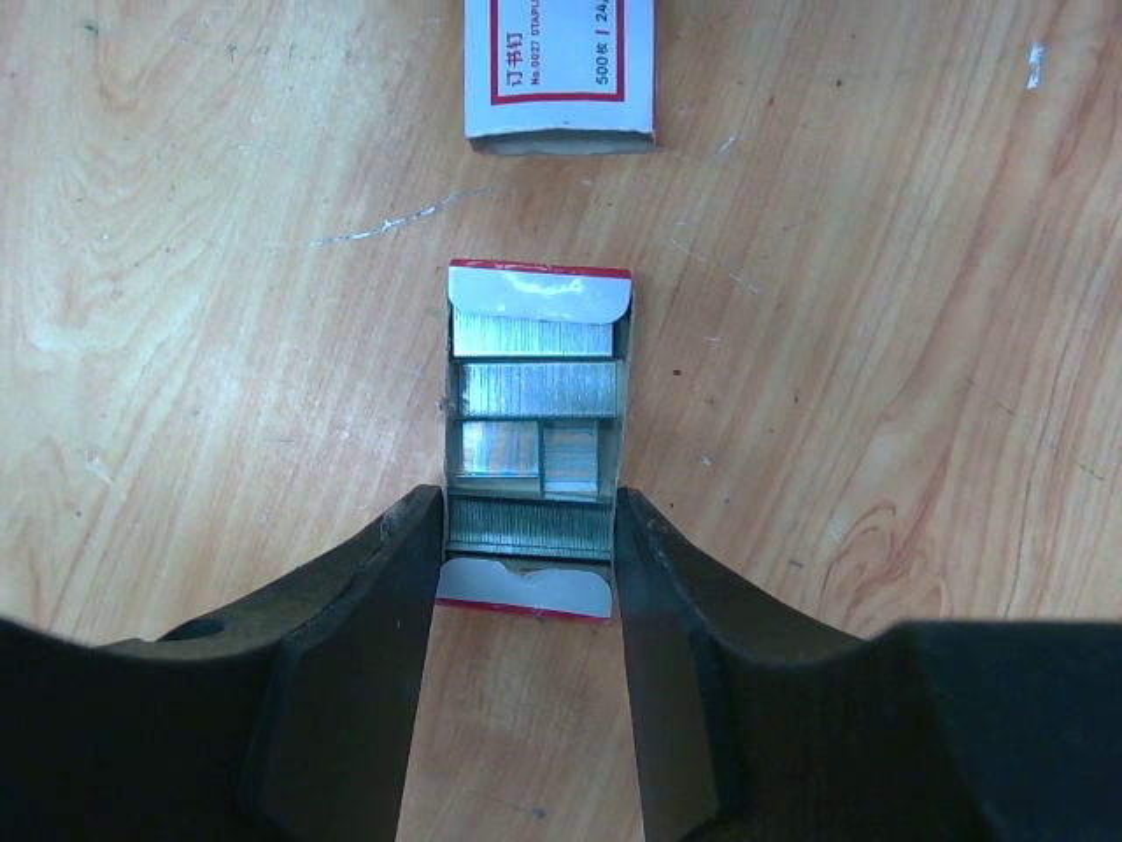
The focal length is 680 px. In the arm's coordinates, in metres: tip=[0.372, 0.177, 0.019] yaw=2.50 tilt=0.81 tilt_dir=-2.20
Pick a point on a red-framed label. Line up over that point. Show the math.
Red-framed label: pixel (558, 51)
Spot straight below the gripper: (526, 505)
Gap right in the picture ≈ 0.006 m
Gap up in the picture ≈ 0.092 m
Picture right, in the arm's axes = (cos(yaw), sin(yaw)) = (cos(2.50), sin(2.50)) = (-0.801, 0.598)
Picture up, in the arm's axes = (-sin(yaw), cos(yaw)) = (-0.598, -0.801)
Move = gap right × picture right + gap up × picture up = 0.006 × (-0.801, 0.598) + 0.092 × (-0.598, -0.801) = (-0.060, -0.070) m
Goal = tip + move = (0.372, 0.177) + (-0.060, -0.070) = (0.312, 0.107) m
Length of the move = √((-0.060)² + (-0.070)²) = 0.092 m
Lined up to begin with (within 0.02 m)? 0.092 ≥ 0.02, so no
